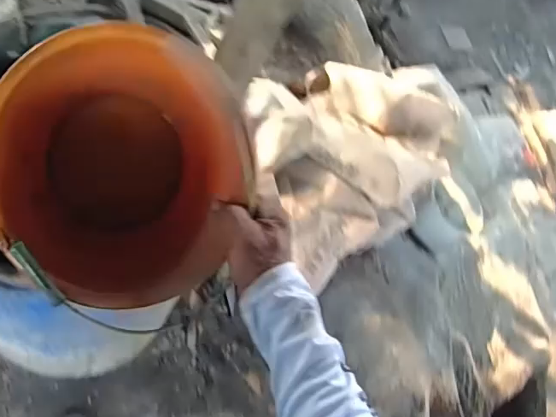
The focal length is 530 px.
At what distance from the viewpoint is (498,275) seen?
8.903ft

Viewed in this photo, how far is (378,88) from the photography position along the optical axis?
6.560ft

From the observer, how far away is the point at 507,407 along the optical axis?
2494 millimetres

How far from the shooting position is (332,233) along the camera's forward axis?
1.712 m

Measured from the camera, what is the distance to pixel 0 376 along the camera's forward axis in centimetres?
117.6

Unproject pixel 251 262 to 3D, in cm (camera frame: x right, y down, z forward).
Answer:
(-2.4, 5.1, 50.5)

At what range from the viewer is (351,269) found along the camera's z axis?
1990 millimetres

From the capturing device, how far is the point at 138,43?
0.500m

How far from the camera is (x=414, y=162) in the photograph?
1729mm

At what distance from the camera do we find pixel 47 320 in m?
0.776
